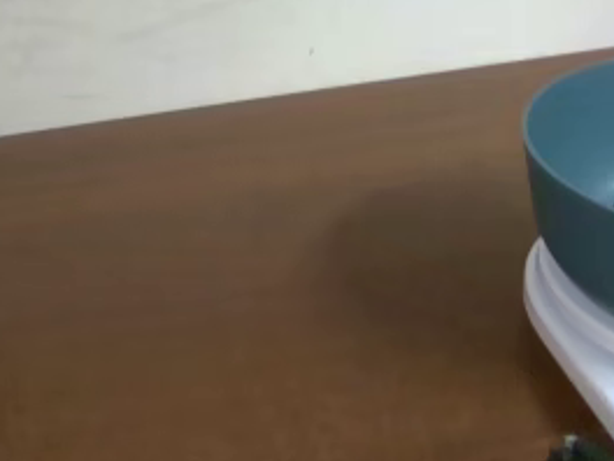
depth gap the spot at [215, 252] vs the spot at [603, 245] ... 15.8 cm
